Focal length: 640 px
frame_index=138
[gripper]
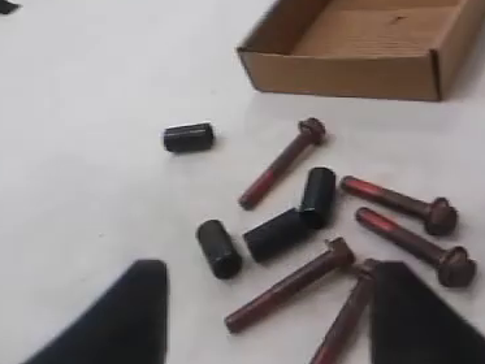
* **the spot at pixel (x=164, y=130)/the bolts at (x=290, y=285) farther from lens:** spot at pixel (x=164, y=130)
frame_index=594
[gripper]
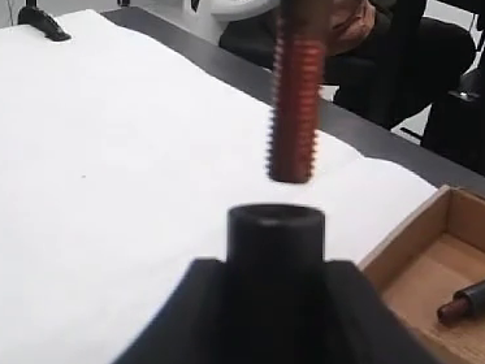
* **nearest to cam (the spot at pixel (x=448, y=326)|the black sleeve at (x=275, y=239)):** black sleeve at (x=275, y=239)
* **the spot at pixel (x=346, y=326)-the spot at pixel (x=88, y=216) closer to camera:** spot at pixel (x=346, y=326)
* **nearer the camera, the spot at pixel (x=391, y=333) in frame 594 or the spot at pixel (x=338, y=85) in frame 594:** spot at pixel (x=391, y=333) in frame 594
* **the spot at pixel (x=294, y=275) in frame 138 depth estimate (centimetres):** 33.4
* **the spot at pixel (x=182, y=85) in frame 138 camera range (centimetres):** 53.2
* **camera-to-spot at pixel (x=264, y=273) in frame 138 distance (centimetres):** 35.6
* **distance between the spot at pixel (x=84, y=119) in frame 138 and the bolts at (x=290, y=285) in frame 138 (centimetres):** 28.9
